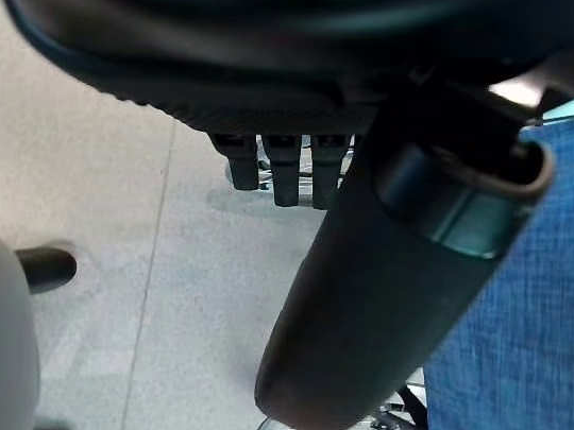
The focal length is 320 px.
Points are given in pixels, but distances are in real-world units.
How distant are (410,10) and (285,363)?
6.2cm

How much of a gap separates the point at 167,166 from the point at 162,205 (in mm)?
75

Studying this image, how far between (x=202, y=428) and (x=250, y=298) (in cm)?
26.7

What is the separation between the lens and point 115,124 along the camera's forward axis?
58.6 centimetres

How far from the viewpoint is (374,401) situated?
61mm

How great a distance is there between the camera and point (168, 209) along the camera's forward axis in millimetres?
633

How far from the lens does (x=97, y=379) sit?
56.6 centimetres

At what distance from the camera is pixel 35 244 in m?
0.591

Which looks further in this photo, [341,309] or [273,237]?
[273,237]

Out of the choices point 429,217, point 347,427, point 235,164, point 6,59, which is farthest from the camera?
point 6,59

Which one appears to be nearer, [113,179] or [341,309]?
[341,309]

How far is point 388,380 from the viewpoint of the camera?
0.058 metres

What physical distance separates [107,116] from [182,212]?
20.1 cm

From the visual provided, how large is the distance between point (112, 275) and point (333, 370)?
2.098ft

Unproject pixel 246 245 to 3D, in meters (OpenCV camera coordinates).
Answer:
(-0.085, 0.065, 0.670)

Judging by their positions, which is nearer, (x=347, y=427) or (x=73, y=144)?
(x=347, y=427)

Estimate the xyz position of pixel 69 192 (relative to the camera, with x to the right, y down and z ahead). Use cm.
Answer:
(-38.4, -3.8, 59.6)

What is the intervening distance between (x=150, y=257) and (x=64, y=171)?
0.669ft

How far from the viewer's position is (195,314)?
63.3 centimetres

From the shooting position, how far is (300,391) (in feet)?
0.207

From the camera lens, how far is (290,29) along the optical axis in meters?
0.047

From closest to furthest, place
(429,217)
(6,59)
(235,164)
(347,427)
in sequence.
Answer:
1. (429,217)
2. (347,427)
3. (235,164)
4. (6,59)

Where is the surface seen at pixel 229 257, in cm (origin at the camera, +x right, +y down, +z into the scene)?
(-11.8, 8.8, 65.9)
